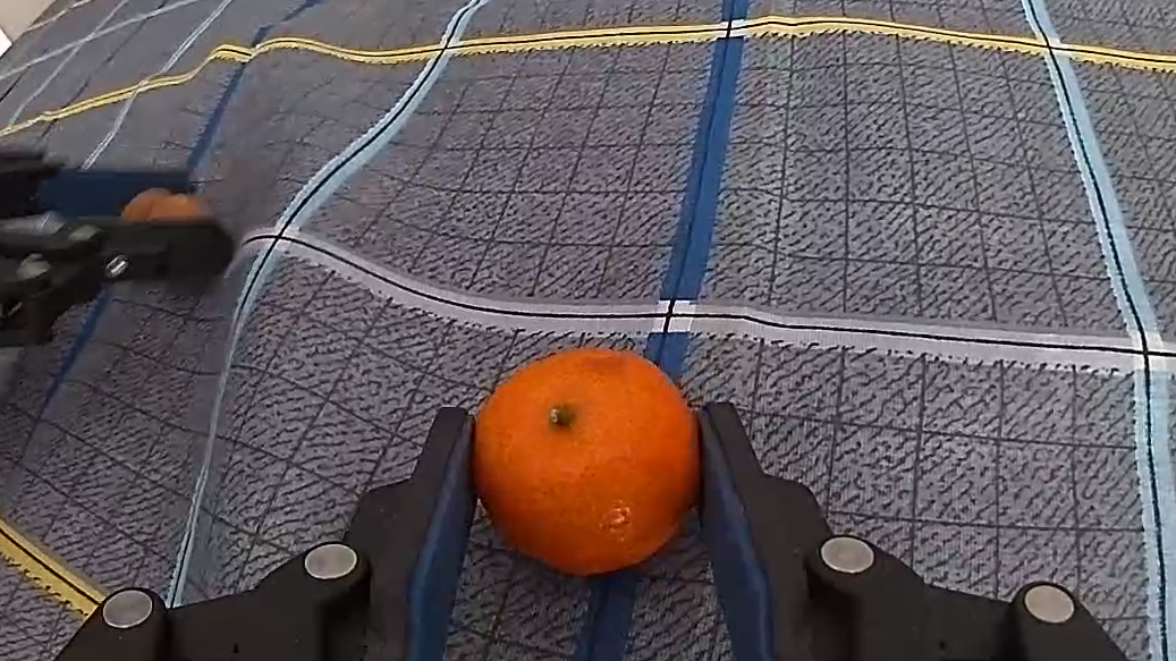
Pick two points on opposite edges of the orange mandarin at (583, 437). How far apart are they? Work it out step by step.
Actual size ≈ 3.7 cm
Endpoints: (576, 348), (595, 577)
Apparent size = √((595 - 576)² + (577 - 348)²) = 230 px
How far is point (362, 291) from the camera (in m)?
0.170
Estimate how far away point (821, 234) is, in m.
0.153
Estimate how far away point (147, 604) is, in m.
0.064
